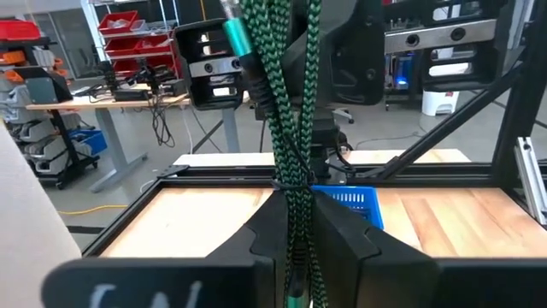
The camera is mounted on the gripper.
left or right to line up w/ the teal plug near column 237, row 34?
left
